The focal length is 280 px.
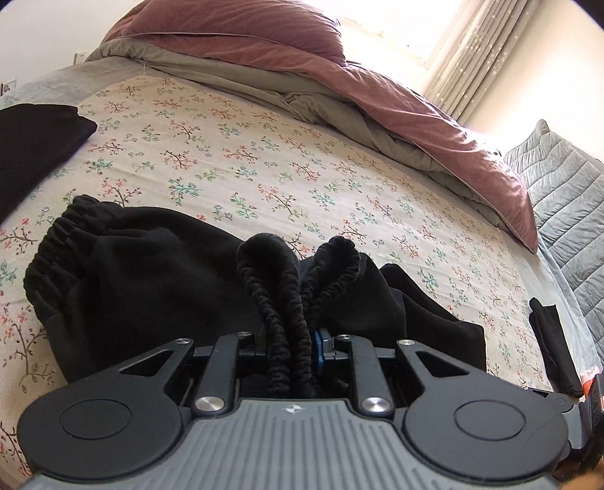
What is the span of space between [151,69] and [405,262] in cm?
80.5

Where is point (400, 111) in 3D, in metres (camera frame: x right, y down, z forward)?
(0.298, -0.406, 0.665)

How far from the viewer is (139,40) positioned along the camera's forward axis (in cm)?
56.1

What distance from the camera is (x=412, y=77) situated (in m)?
2.005

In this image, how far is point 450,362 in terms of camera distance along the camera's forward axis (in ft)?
0.247

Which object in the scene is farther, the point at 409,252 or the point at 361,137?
the point at 361,137

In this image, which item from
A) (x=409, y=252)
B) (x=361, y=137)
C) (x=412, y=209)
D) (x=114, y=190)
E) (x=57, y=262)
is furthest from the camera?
(x=361, y=137)

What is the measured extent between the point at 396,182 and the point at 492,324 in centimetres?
39.2

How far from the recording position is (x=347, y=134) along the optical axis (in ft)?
2.282

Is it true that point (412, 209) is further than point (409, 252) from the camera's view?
Yes

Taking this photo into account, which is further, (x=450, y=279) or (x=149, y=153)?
(x=450, y=279)

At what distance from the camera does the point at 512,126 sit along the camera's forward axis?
153.0cm

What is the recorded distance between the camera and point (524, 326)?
1.559ft

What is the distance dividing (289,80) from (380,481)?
0.773 m

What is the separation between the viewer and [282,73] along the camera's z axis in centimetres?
61.9

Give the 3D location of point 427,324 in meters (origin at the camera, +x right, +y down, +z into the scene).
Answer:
(0.131, 0.066, 0.247)

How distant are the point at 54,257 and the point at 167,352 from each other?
154 mm

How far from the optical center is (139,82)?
1.596 feet

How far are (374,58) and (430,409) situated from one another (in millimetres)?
2702

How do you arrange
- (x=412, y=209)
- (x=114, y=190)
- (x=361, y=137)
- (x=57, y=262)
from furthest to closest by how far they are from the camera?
1. (x=361, y=137)
2. (x=412, y=209)
3. (x=114, y=190)
4. (x=57, y=262)

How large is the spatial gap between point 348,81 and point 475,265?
556 millimetres

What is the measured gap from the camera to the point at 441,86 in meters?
1.855

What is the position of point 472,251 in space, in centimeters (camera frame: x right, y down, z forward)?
(43.6, -1.4, 58.3)
